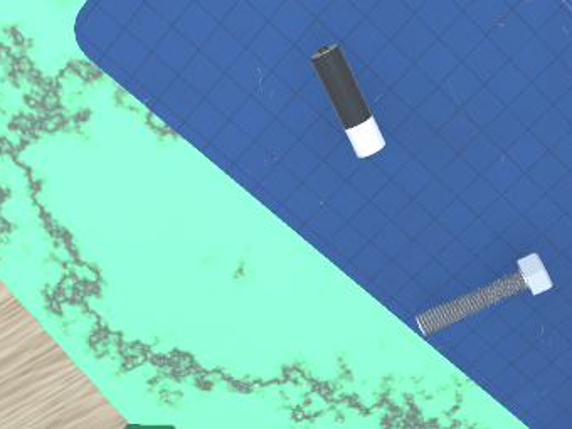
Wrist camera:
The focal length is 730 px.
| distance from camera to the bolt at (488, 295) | 35.8 centimetres |
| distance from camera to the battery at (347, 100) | 32.7 centimetres |
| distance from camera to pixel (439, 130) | 34.4 centimetres |
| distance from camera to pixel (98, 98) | 34.8 centimetres |
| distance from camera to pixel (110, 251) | 37.5 centimetres |
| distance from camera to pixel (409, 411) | 40.0 centimetres |
